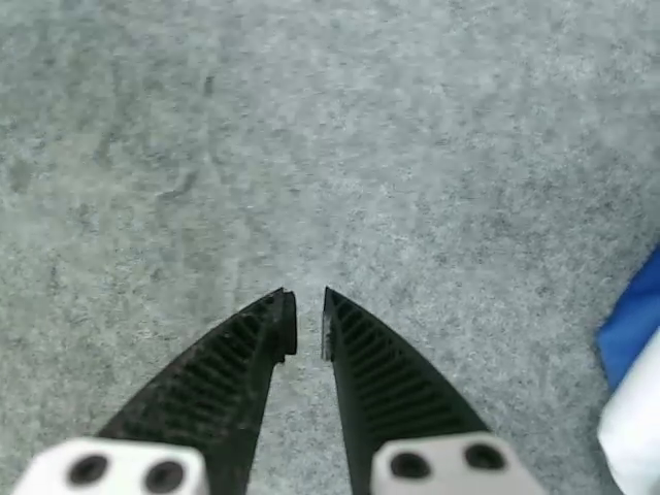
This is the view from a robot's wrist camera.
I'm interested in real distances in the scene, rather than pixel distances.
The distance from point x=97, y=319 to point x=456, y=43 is 0.200 m.
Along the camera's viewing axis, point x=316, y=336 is 0.217 m out.
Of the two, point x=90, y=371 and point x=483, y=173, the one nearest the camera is point x=483, y=173.
